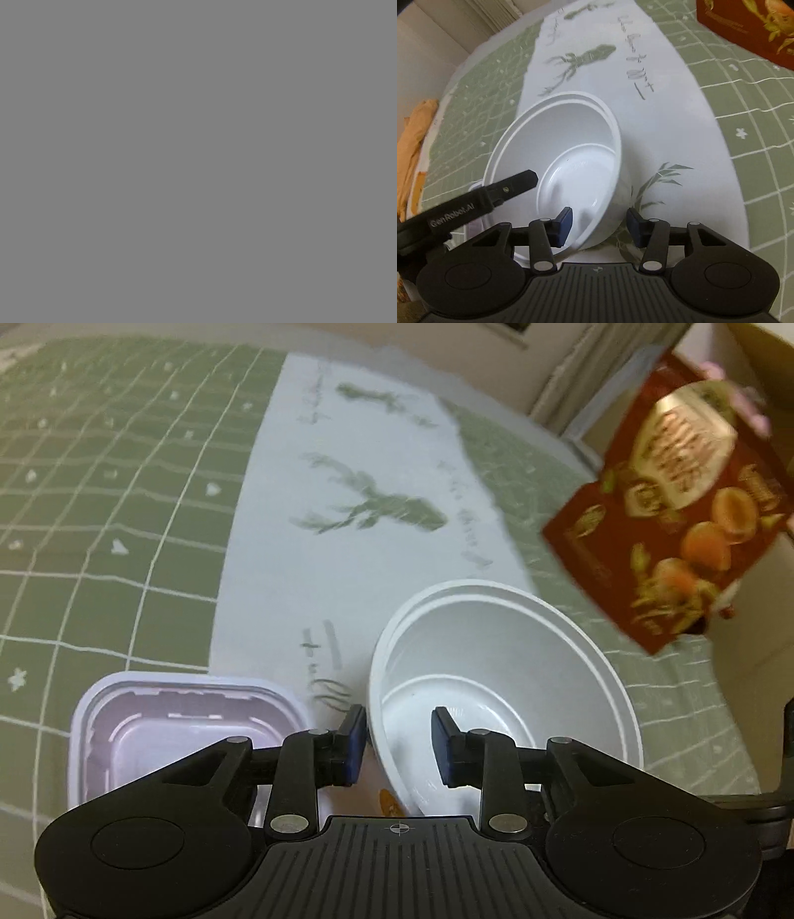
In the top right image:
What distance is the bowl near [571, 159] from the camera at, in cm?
17.0
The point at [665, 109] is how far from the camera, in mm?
201
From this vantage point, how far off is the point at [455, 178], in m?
0.335
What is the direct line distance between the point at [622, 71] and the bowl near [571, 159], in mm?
169
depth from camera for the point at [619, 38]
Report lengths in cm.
28.2
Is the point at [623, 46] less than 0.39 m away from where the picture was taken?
Yes.
